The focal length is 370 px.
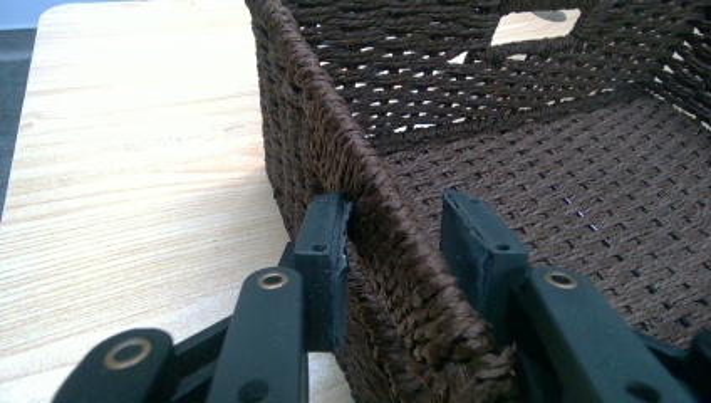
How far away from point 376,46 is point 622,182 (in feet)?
0.659

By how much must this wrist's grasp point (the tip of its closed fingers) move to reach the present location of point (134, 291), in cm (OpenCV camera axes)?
(-12.3, 3.8, 7.1)

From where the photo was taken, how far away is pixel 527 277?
7.2cm

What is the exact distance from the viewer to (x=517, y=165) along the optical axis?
0.844 feet

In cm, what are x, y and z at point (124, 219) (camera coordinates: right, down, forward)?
(-13.4, 1.0, 21.0)

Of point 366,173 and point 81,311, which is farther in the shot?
point 81,311

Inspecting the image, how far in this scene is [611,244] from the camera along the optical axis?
0.225m

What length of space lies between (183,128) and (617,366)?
0.901 feet

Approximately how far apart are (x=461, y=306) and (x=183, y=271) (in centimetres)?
17.1

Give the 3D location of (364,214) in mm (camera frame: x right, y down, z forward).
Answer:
(2, 3, 90)

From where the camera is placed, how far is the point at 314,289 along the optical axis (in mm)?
74

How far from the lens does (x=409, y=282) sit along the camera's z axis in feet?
0.246

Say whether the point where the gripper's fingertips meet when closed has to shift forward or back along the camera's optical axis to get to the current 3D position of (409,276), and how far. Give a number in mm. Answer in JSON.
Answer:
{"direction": "back", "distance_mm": 39}

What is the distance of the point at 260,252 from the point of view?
0.678ft

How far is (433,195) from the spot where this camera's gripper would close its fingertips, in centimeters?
12.7

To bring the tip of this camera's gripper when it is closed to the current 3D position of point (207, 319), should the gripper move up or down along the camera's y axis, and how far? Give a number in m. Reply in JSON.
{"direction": "down", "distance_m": 0.051}

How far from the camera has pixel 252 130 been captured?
26.8 cm

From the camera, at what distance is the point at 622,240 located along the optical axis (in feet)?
0.748

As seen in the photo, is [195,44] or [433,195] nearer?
[433,195]

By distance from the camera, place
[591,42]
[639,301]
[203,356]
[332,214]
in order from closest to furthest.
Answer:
[203,356], [332,214], [639,301], [591,42]

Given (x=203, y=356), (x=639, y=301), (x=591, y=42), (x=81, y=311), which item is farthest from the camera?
(x=591, y=42)

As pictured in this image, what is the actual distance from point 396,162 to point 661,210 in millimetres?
182

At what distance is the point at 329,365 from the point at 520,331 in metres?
0.124

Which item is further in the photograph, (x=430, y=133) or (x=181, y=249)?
(x=430, y=133)

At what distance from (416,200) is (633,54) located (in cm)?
23.2

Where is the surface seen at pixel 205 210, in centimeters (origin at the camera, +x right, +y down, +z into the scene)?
(-9.1, 0.5, 22.0)

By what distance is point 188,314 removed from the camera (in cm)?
18.1
